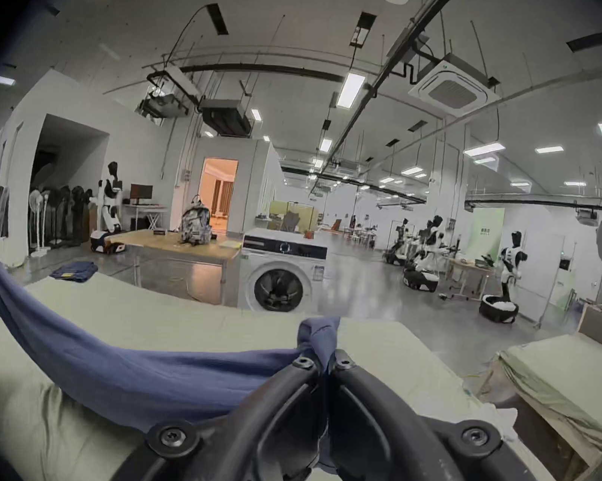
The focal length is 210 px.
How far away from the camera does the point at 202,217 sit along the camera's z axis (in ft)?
4.528

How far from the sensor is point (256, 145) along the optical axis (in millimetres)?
6039

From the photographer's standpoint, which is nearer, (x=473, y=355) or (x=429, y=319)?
(x=473, y=355)

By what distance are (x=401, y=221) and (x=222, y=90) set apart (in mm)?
7477

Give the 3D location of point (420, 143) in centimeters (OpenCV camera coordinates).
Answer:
(411.4, -353.9, 628.3)

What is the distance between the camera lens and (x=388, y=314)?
250.4cm

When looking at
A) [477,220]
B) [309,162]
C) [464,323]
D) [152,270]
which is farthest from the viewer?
[309,162]

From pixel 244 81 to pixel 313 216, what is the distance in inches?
204.51

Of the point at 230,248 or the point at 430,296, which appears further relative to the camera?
the point at 430,296

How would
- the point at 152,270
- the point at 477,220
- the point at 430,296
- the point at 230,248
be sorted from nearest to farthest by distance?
the point at 230,248, the point at 152,270, the point at 430,296, the point at 477,220

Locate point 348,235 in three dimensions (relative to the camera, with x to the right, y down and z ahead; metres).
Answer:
(1.680, -0.203, 7.421)

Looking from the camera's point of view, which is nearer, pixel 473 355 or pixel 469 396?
pixel 469 396

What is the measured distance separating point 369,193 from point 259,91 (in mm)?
5401

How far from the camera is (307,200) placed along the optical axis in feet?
26.443

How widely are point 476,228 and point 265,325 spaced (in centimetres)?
534.8

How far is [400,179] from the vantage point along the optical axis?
24.175 feet

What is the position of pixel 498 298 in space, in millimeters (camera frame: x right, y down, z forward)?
(3393, 938, 2520)

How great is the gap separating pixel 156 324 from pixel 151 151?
6180 mm

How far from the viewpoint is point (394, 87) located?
470.9 centimetres

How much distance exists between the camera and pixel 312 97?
20.788 feet

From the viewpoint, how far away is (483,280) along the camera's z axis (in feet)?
11.845

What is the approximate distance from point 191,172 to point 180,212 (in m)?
1.287

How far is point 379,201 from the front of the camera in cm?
746.1
